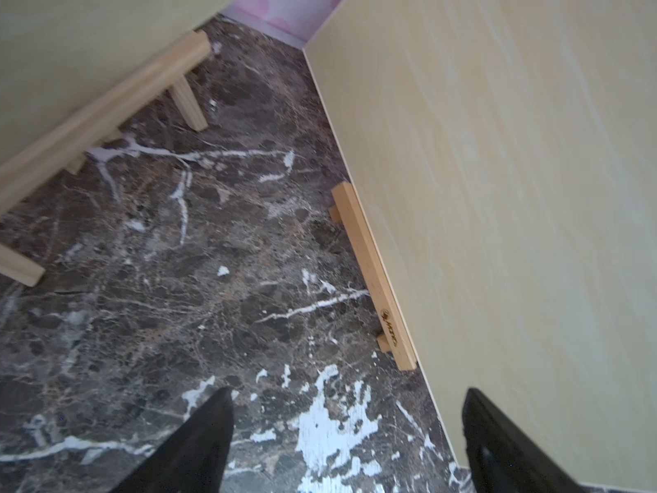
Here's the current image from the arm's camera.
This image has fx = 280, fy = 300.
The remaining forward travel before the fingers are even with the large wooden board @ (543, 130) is 0.138 meters.
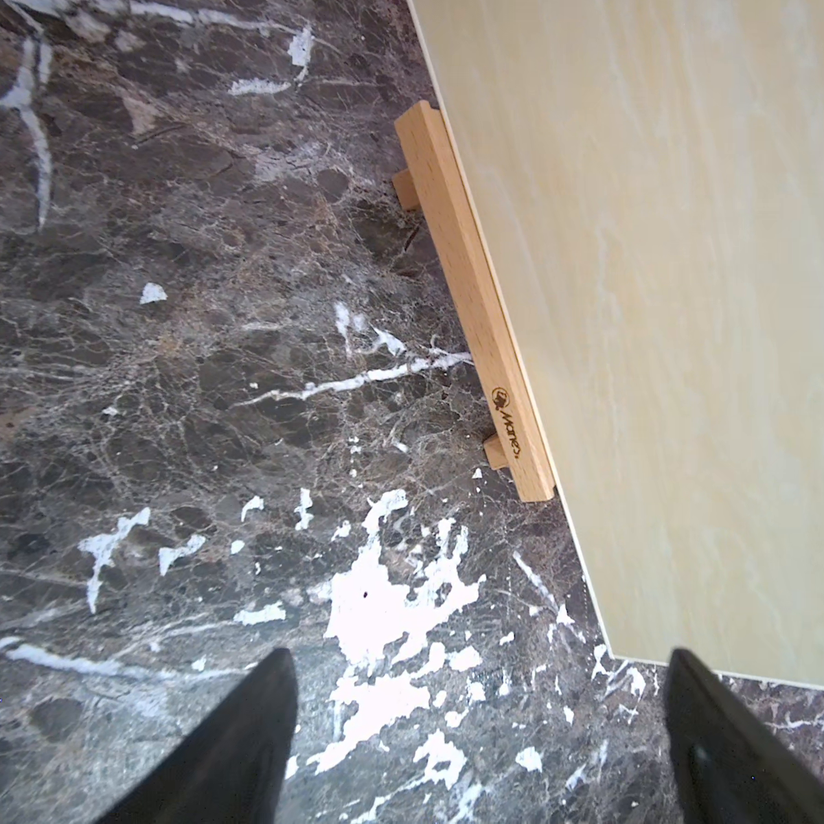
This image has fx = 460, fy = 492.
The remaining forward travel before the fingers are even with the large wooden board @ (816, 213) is 0.101 meters.
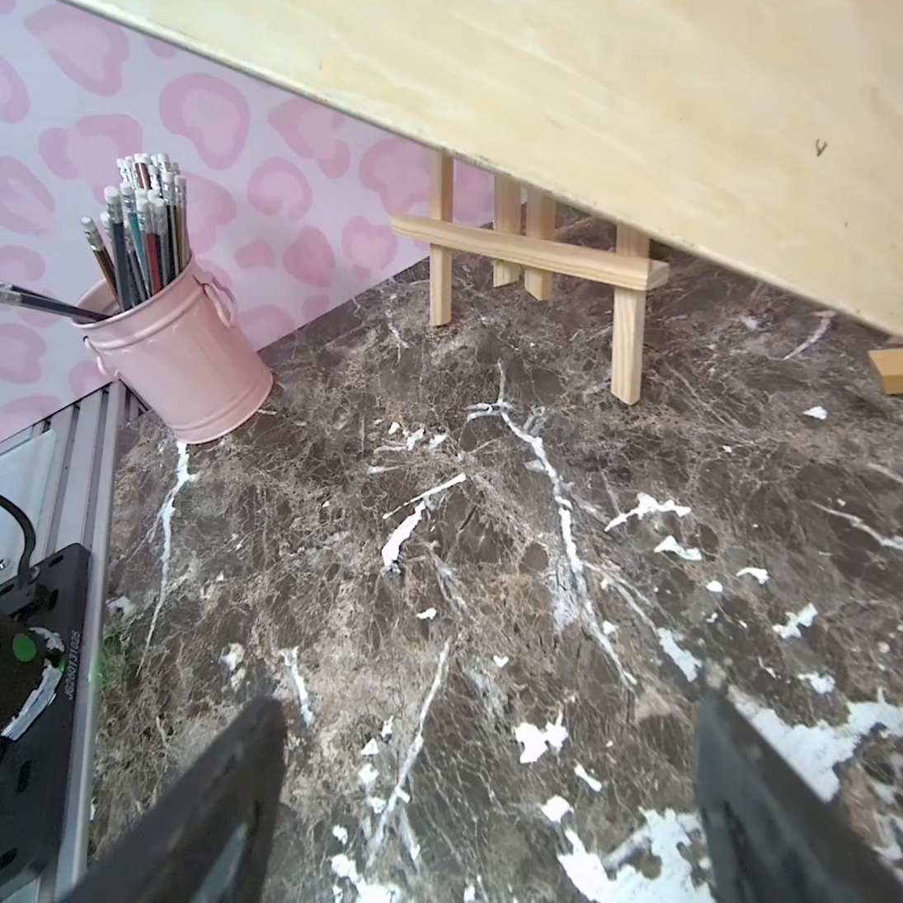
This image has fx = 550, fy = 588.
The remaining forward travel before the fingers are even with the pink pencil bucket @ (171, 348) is 0.309 meters.
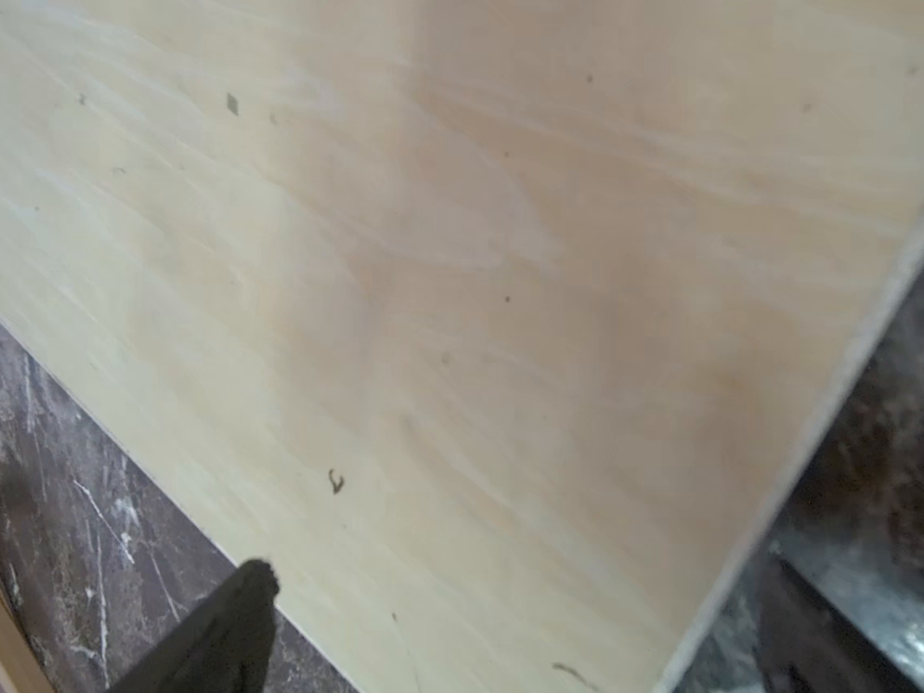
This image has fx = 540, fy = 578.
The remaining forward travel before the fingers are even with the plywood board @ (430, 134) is 0.059 meters.
